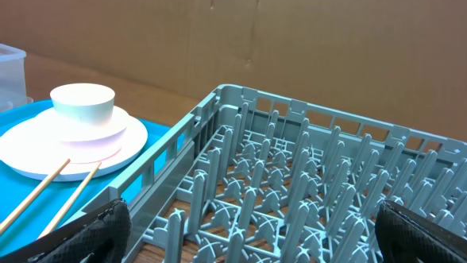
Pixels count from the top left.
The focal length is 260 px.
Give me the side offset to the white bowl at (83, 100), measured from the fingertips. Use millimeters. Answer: Something like 225 mm to the left.
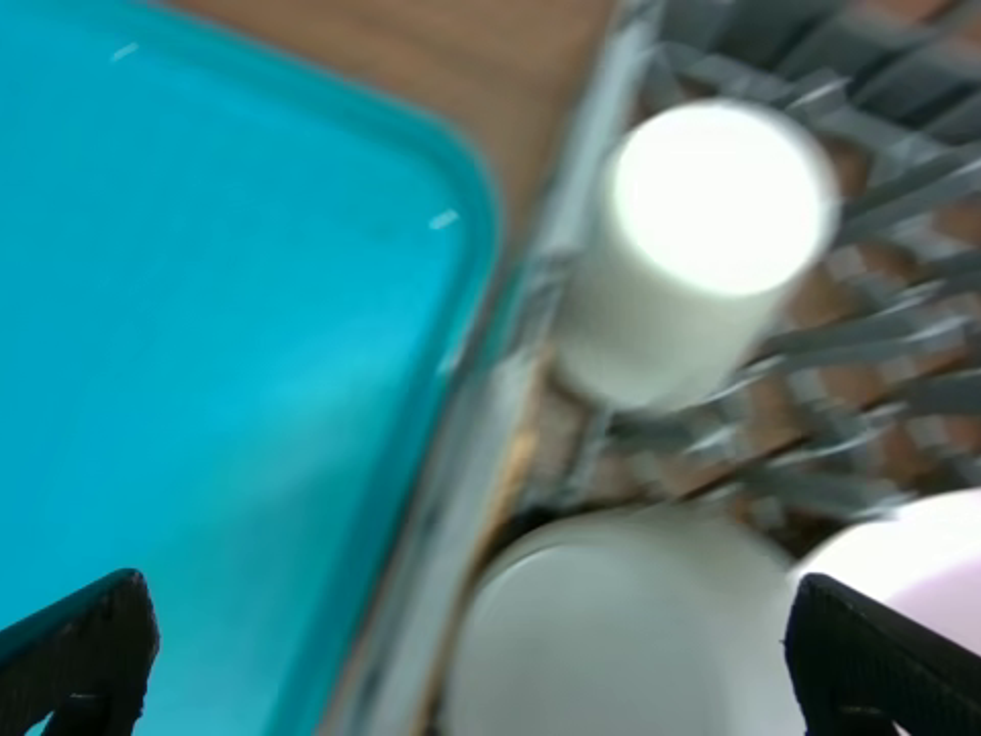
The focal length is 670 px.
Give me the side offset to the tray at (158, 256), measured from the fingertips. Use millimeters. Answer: Something like 125 mm to the left.
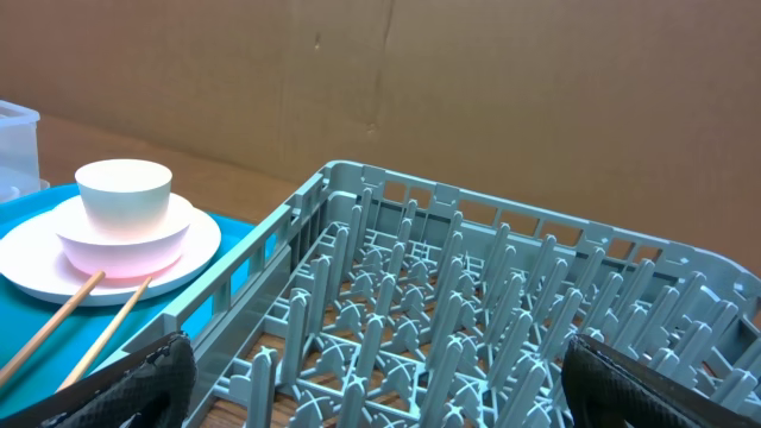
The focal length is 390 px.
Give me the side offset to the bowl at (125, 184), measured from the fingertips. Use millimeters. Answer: Something like 226 mm to the left.
